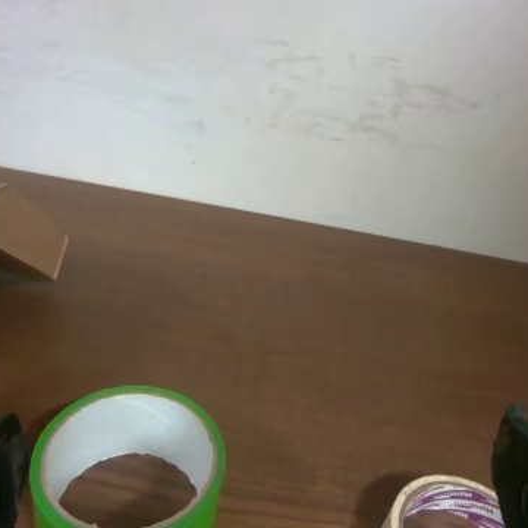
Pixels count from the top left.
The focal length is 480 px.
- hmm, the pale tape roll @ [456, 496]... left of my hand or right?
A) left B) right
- B)
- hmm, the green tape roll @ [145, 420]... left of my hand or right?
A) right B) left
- B)
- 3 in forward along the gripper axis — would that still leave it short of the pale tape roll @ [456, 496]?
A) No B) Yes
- B)
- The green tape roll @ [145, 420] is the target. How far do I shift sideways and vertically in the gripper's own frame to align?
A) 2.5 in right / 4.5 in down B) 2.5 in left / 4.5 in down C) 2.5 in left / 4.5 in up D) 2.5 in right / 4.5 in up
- B)
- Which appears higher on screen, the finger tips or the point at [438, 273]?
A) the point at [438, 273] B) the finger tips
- A)
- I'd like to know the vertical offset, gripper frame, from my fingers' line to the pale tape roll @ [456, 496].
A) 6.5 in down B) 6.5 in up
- A)
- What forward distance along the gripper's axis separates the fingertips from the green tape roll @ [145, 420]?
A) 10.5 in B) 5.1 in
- B)
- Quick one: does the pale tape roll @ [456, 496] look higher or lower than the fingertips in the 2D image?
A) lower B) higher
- A)
